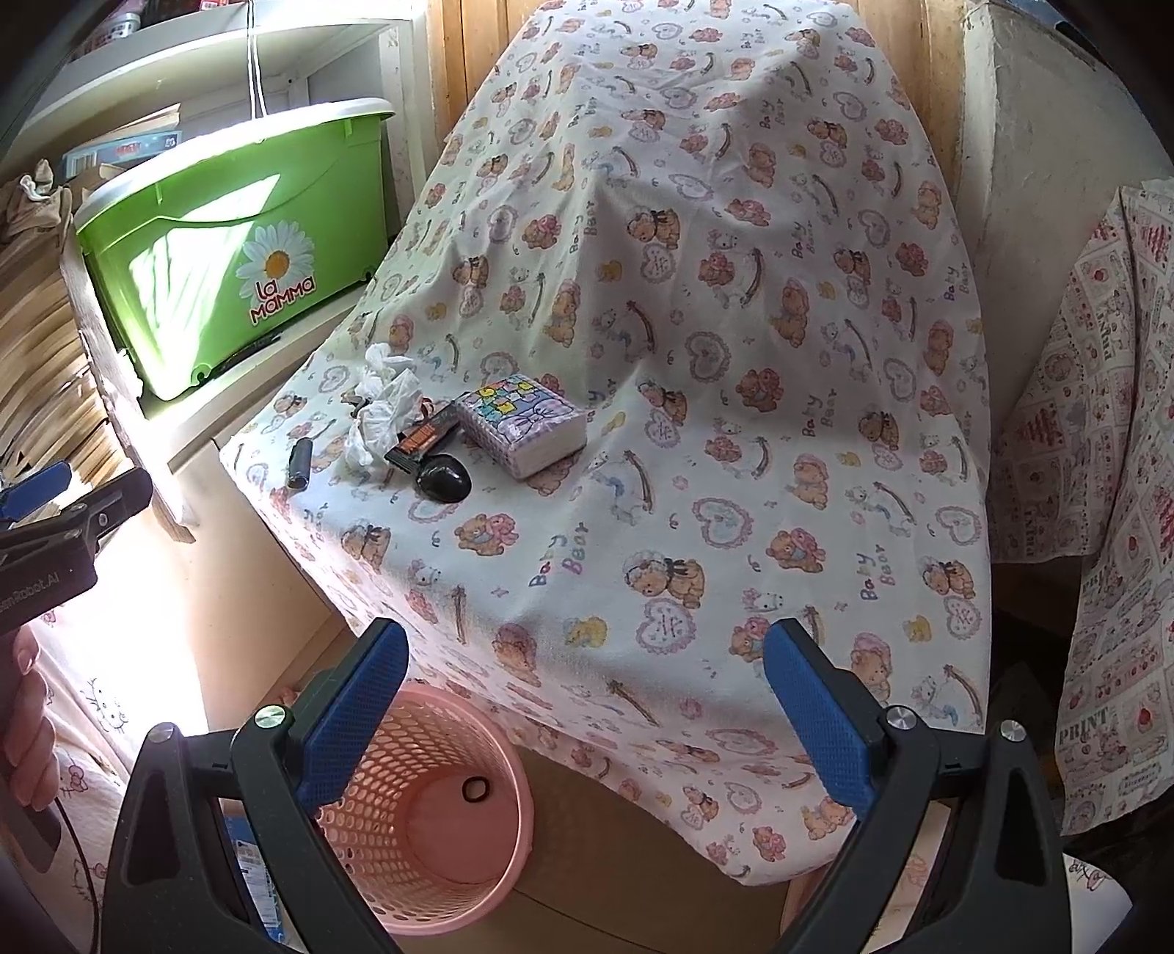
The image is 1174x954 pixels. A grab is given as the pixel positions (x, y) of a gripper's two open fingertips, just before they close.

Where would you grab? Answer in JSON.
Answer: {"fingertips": [[280, 476], [325, 459]]}

